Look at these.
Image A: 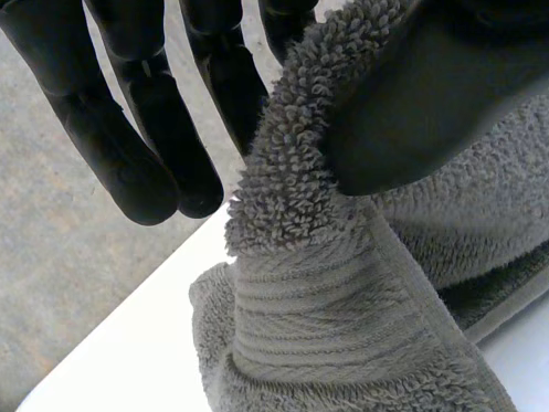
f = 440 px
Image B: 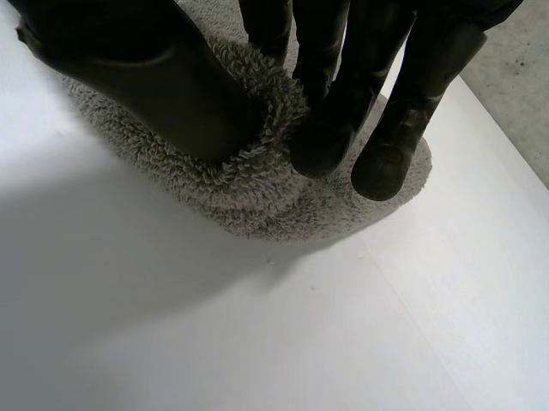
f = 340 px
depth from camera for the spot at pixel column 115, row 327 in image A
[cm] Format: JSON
{"result_cm": 60.1}
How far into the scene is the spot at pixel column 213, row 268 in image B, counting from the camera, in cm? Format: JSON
{"result_cm": 13.5}
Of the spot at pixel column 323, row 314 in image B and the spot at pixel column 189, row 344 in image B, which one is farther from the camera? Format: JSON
{"result": "spot at pixel column 323, row 314 in image B"}
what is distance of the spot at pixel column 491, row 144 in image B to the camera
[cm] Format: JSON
{"result_cm": 49.3}
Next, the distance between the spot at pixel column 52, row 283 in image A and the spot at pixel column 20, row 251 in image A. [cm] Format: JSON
{"result_cm": 6.3}
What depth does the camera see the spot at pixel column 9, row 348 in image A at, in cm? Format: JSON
{"result_cm": 60.4}
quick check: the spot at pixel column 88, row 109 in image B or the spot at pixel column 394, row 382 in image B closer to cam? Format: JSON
{"result": "spot at pixel column 88, row 109 in image B"}
